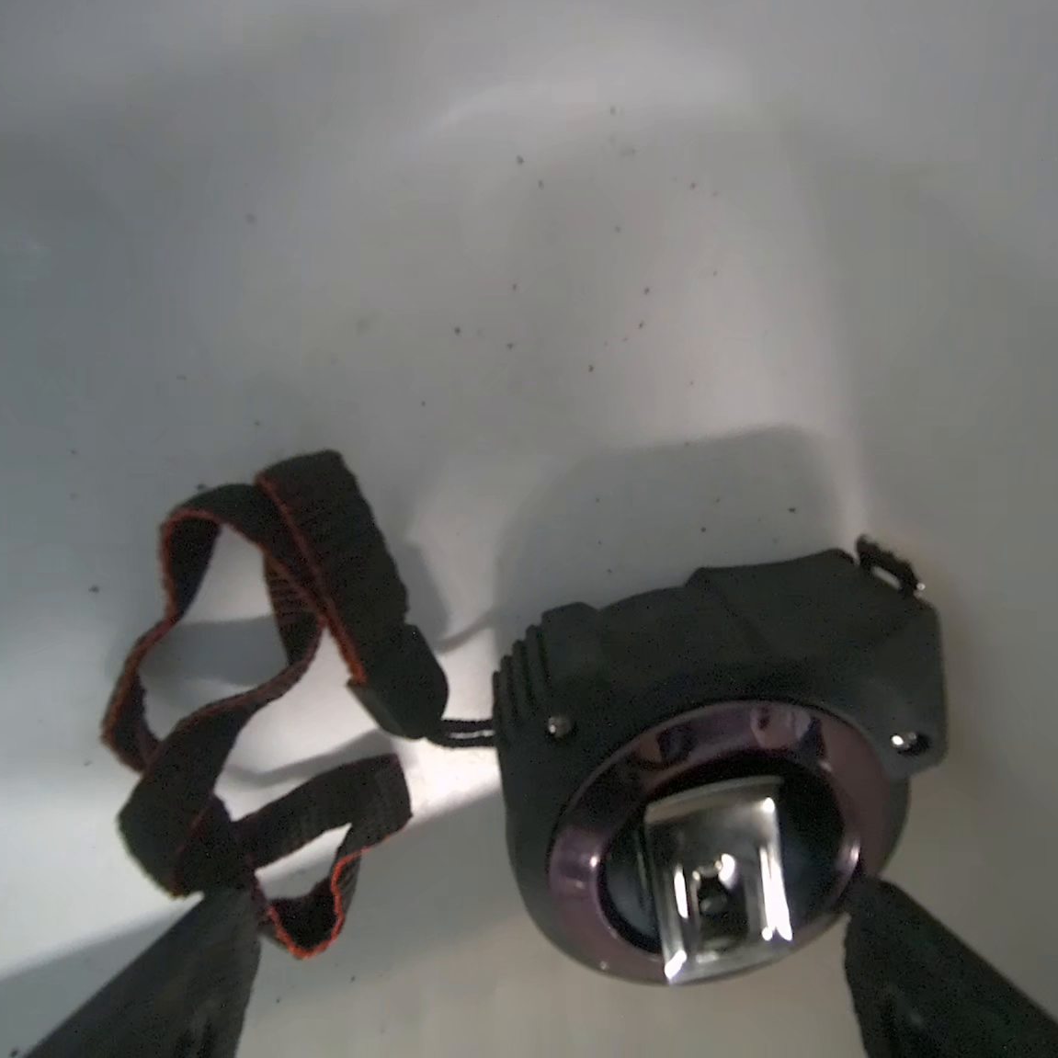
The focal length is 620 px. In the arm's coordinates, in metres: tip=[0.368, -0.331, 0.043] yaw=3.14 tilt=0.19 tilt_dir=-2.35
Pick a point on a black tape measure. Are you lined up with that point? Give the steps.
Black tape measure: pixel (721, 767)
Going straight down, the gripper lands at: (547, 896)
Gap right in the picture: about 0.023 m
Gap up in the picture: about 0.025 m
Picture right, in the arm's axes = (cos(yaw), sin(yaw)) = (cos(3.14), sin(3.14)) = (-1.000, 0.002)
Picture up, in the arm's axes = (-sin(yaw), cos(yaw)) = (-0.002, -1.000)
Move = gap right * picture right + gap up * picture up = 0.023 * (-1.000, 0.002) + 0.025 * (-0.002, -1.000) = (-0.023, -0.025) m
Target = tip + move = (0.368, -0.331) + (-0.023, -0.025) = (0.345, -0.356) m
Length of the move = sqrt((-0.023)^2 + (-0.025)^2) = 0.034 m
Lined up (within 0.02 m)? 0.034 >= 0.02, so no
